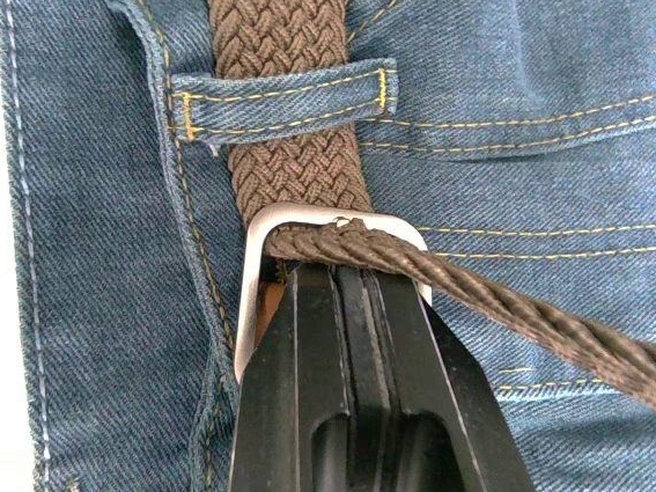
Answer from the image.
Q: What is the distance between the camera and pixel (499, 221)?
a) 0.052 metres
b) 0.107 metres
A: b)
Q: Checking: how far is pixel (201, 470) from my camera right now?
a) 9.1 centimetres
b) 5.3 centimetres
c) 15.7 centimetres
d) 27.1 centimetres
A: a)
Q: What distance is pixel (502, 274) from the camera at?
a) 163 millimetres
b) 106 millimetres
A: b)
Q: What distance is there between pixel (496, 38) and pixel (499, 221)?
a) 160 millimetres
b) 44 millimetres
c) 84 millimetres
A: b)
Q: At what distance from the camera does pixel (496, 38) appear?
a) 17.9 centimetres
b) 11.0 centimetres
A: b)
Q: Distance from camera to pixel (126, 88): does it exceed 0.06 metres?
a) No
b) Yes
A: b)
